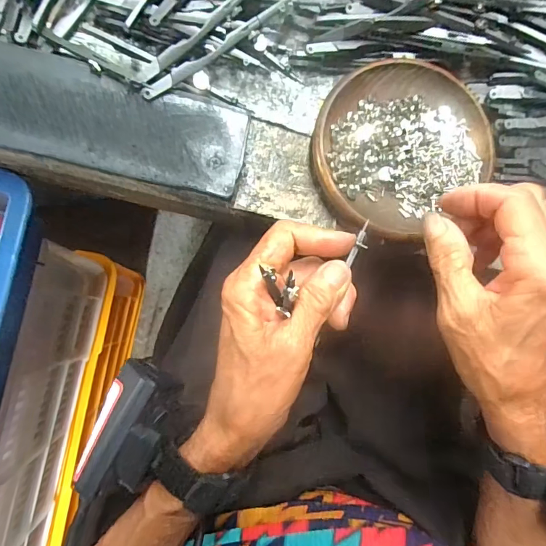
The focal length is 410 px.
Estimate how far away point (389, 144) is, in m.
0.254
